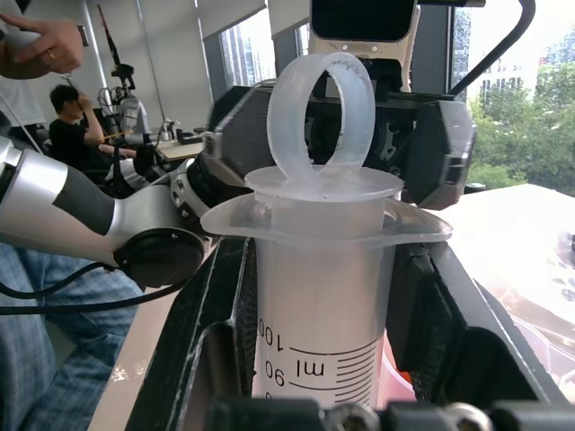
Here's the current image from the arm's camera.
Question: What's the distance between point x=309, y=329 and point x=88, y=225 (mm)? Return JSON.
Answer: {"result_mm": 226}

Question: Point x=234, y=365 from point x=203, y=270, distance (mm)? Return JSON.
Answer: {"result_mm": 20}

Question: Compare the depth of point x=102, y=240 and point x=234, y=365. Which is farther? Return JSON.
Answer: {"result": "point x=102, y=240"}

Question: i need the depth for point x=309, y=329
I need it in mm. Return JSON.
Answer: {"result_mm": 81}

Question: What is the distance between the camera and point x=203, y=270 (mm)? Return JSON.
Answer: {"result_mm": 74}

Question: Which is nearer in depth, point x=398, y=87 or point x=88, y=225? Return JSON.
Answer: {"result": "point x=398, y=87"}

Question: Straight-line distance, point x=102, y=240 to point x=340, y=282 (mm)? Return JSON.
Answer: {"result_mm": 234}

